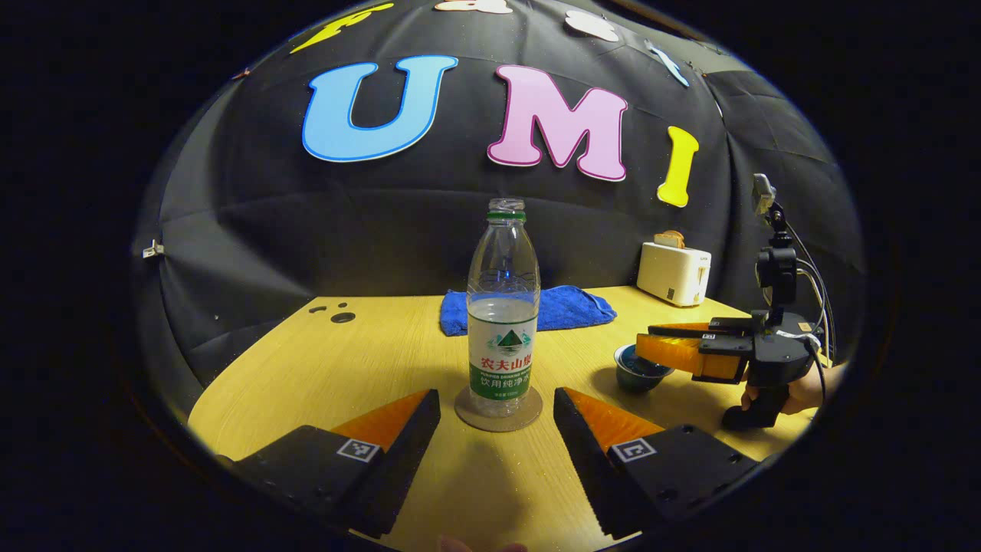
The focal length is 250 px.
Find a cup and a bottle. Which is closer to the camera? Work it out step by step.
Cup: pixel (637, 370), depth: about 22.4 cm
Bottle: pixel (502, 307), depth: about 18.1 cm
Compare the depths: 18.1 < 22.4
Answer: bottle
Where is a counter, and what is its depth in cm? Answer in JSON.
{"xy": [368, 368], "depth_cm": 28.1}
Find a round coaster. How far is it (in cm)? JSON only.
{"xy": [498, 423], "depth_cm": 20.6}
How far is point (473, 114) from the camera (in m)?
0.386
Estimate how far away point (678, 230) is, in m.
0.639
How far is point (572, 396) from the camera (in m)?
0.129
